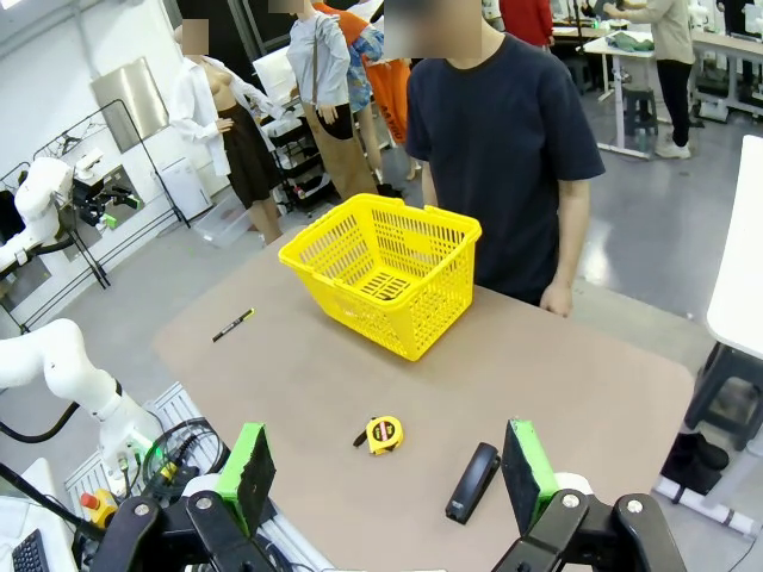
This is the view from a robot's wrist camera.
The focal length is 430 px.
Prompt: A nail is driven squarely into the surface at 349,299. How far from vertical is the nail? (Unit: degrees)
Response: 81

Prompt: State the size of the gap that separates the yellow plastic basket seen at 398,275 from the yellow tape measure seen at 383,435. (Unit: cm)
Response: 11

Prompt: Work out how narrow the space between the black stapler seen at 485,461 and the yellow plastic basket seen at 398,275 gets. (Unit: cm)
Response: 22

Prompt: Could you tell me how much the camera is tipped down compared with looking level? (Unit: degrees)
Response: 37

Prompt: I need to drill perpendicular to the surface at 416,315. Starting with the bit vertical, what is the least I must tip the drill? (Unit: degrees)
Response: 79

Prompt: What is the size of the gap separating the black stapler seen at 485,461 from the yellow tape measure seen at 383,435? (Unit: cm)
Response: 13

